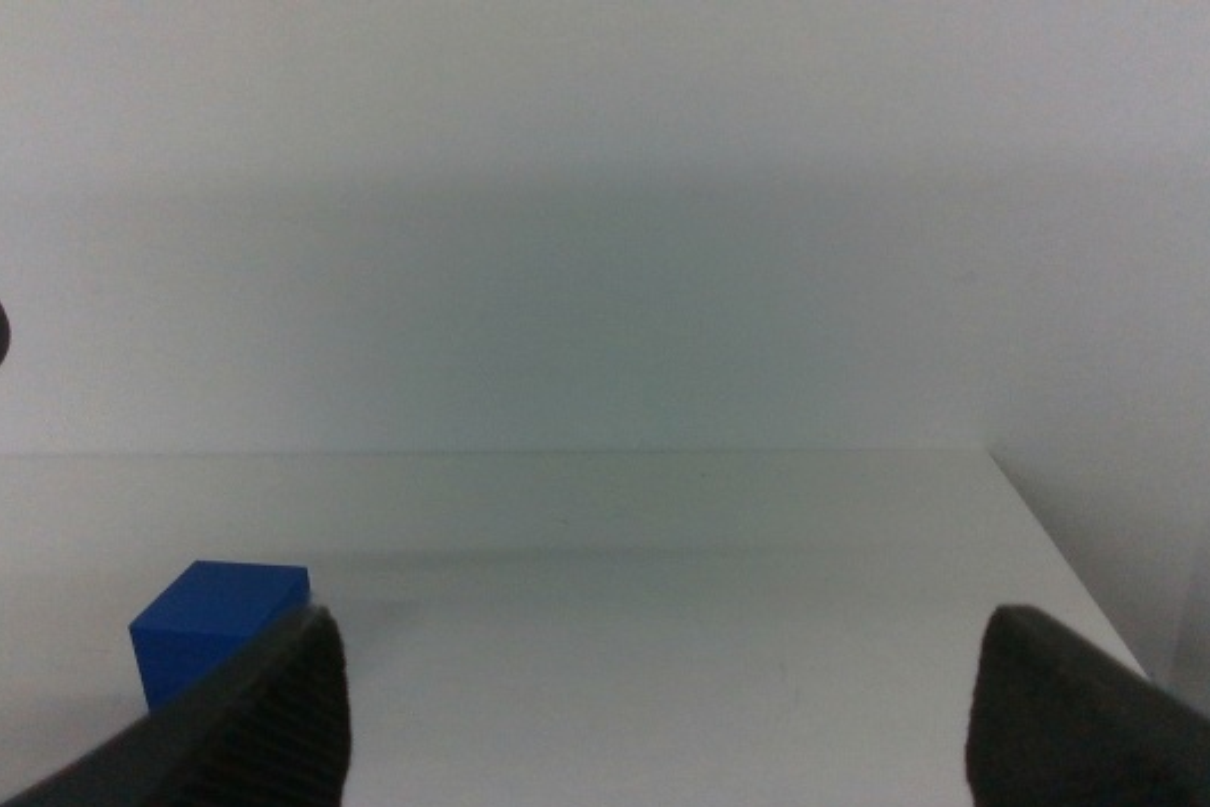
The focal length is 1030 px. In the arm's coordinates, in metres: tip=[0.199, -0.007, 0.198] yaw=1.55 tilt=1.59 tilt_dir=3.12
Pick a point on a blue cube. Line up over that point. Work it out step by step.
Blue cube: pixel (219, 632)
Spot straight below the gripper: below the image
Offset right in the image ≈ -0.154 m
Offset up in the image ≈ 0.238 m
Image right, in the arm's axes = (cos(yaw), sin(yaw)) = (cos(1.55), sin(1.55)) = (0.021, 1.000)
Image up, in the arm's axes = (-sin(yaw), cos(yaw)) = (-1.000, 0.021)
Move = offset right × image right + offset up × image up = -0.154 × (0.021, 1.000) + 0.238 × (-1.000, 0.021) = (-0.241, -0.149) m
New position = tip + move = (0.199, -0.007) + (-0.241, -0.149) = (-0.042, -0.156) m
Distance to move = √((-0.241)² + (-0.149)²) = 0.283 m
Lined up before the move (within 0.02 m)? 0.283 ≥ 0.02, so no
